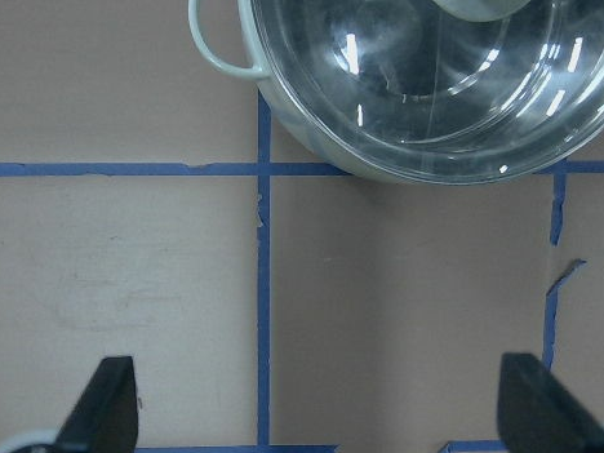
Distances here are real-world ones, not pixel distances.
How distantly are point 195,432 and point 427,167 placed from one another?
30.3 cm

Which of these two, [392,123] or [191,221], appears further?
[191,221]

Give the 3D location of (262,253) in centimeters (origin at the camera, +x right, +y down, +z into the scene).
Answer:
(-3.2, 2.2, 48.9)

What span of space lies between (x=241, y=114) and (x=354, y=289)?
169 mm

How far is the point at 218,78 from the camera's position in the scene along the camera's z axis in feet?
1.535

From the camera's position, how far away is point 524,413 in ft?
0.429

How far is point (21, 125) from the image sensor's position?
0.460 m

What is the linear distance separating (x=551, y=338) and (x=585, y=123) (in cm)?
22.7

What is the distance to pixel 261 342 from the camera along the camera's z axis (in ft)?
1.635

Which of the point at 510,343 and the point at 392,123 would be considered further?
the point at 510,343

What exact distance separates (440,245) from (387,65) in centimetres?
15.5

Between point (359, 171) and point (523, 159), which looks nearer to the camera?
point (523, 159)

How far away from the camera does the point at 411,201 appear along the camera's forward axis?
1.618 ft

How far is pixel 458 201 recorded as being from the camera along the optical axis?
0.496 m

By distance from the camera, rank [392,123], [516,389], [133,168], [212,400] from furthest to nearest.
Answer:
[212,400]
[133,168]
[392,123]
[516,389]

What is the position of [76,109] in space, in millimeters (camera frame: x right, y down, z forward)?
(-175, -91, 462)

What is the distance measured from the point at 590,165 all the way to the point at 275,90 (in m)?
0.287

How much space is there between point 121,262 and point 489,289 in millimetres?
302

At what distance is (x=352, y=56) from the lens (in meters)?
0.435

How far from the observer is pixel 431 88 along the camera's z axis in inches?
17.16

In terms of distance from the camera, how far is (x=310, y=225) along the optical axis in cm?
48.9

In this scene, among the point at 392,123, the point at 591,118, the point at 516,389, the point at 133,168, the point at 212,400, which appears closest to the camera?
the point at 516,389

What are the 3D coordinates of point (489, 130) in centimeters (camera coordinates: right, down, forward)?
(12.4, -6.3, 40.6)
